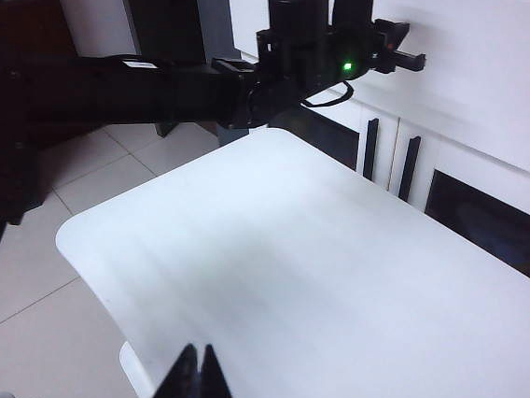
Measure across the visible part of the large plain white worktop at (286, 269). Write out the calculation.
Real span ≈ 59.9 cm
Edges: (74, 269), (512, 269)
Span in pixels = 512 - 74 = 438 px
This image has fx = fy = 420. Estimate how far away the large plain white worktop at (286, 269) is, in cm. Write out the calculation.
Distance = focal length · real span / span in pixels = 420 · 59.9 / 438 = 57.4 cm
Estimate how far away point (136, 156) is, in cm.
230.9
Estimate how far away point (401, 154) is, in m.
0.689
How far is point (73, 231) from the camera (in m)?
0.683
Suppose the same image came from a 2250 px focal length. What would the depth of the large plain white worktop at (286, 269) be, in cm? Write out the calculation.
Distance = focal length · real span / span in pixels = 2250 · 59.9 / 438 = 307.7 cm
